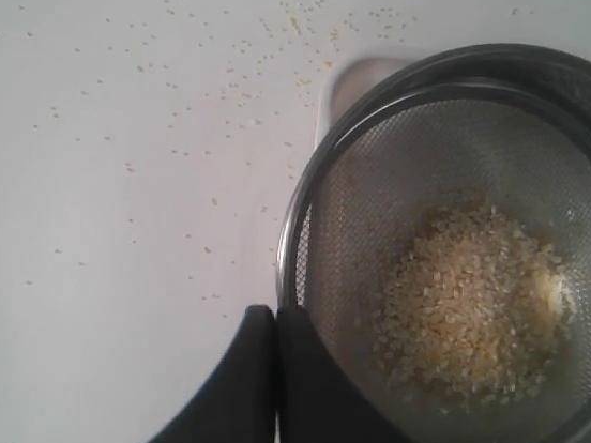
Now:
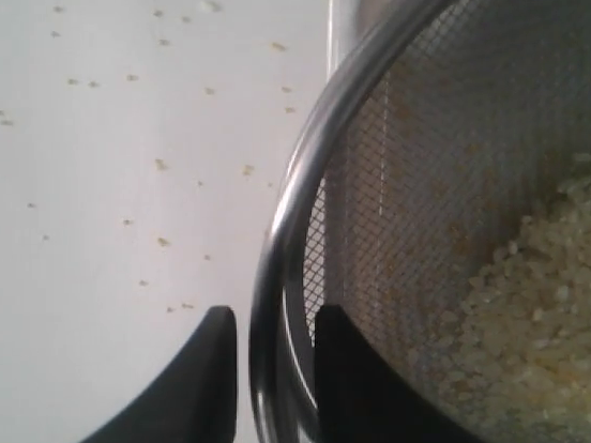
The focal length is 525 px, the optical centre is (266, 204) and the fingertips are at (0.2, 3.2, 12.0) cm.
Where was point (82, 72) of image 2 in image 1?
[180, 147]
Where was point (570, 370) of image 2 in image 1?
[446, 329]
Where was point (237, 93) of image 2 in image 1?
[263, 166]
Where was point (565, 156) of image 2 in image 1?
[435, 209]
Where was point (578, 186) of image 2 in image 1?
[442, 223]
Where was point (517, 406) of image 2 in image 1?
[420, 363]
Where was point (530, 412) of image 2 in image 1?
[428, 367]
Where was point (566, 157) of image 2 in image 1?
[435, 209]
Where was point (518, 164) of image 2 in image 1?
[412, 215]
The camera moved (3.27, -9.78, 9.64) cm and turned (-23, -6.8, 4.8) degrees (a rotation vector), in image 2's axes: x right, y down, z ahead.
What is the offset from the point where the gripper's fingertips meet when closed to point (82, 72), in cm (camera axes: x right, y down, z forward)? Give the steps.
Same point in image 1: (180, 147)
Lens distortion: small
Without the rotation = (180, 147) rotated by (23, 6.8, -4.8) degrees = (222, -81)
Shift in y = -81 − 72 = -153 px
Pixels from centre = -81 − 204 = -285 px
Depth = (focal length × move down − pixels from centre × move ahead) ÷ shift = (525 × (-9.78) − (-285) × 9.64) ÷ (-153) = (-5134.5 − (-2747.4)) ÷ (-153) = -2387.1 ÷ (-153) = 15.6 cm
Right of the camera = (x − centre x) × depth ÷ focal length = (82 − 266) × 15.6 ÷ 525 = -5.5 cm
Down from the camera = (y − centre y) × depth ÷ focal length = (72 − 204) × 15.6 ÷ 525 = -3.9 cm
Offset = (right, down, depth) − fingertips = (-5.5, -3.9, 15.6) − (0.2, 3.2, 12.0) = (-5.7, -7.1, 3.6) cm
Between the fingers? no
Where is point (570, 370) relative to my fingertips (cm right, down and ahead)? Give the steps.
Same point in image 1: (446, 329)
Lens distortion: small
Without the rotation = (446, 329) rotated by (23, 6.8, -4.8) degrees = (519, 97)
Shift in y = 97 − 370 = -273 px
Pixels from centre = 97 − 204 = -107 px
Depth = (focal length × move down − pixels from centre × move ahead) ÷ shift = (525 × (-9.78) − (-107) × 9.64) ÷ (-273) = (-5134.5 − (-1031.48)) ÷ (-273) = -4103.02 ÷ (-273) = 15.0 cm
Right of the camera ≈ 8.5 cm
Down from the camera ≈ 4.7 cm
Offset = (right, down, depth) − fingertips = (8.5, 4.7, 15.0) − (0.2, 3.2, 12.0) = (8.3, 1.5, 3.0) cm
Between the fingers? no
